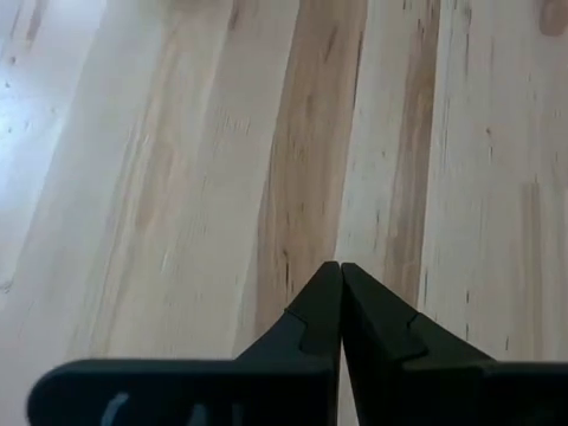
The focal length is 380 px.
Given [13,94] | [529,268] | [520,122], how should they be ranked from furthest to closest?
[13,94]
[520,122]
[529,268]

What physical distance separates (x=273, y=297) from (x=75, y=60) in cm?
20.6

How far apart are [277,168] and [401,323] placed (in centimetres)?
15.6

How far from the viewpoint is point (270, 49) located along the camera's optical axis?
0.239 metres

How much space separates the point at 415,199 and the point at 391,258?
0.034 metres

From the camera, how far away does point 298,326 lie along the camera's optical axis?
68 millimetres

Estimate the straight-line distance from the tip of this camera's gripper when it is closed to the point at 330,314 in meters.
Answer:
0.037

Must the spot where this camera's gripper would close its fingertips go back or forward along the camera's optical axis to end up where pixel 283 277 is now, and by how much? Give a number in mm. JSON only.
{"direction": "forward", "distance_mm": 89}

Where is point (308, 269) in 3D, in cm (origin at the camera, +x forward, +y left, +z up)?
(19.7, -1.3, -2.9)

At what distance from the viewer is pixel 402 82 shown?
0.217 m

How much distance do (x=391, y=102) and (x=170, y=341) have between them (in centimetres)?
17.6

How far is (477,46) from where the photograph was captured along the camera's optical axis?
0.215 m

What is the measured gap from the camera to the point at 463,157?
0.198m

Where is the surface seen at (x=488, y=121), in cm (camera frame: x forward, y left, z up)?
(20.2, -11.2, 5.0)

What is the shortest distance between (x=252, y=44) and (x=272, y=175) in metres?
0.090

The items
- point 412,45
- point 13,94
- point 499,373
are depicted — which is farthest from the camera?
point 13,94

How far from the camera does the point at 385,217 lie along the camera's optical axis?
197 mm

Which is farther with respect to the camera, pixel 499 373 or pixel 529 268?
pixel 529 268

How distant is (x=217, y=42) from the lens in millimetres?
247

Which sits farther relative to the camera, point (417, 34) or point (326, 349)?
point (417, 34)

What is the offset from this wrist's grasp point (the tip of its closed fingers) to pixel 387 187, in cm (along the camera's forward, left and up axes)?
(9.3, -3.8, 3.4)

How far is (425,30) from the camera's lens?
8.82 inches

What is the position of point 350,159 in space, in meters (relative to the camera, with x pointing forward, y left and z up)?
(0.209, -0.037, 0.030)

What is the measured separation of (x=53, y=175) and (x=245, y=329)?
15.1 centimetres

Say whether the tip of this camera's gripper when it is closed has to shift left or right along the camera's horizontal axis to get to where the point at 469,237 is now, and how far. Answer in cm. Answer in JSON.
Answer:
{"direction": "right", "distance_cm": 7.6}

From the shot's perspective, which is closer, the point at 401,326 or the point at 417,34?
the point at 401,326

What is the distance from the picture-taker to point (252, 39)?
243 millimetres
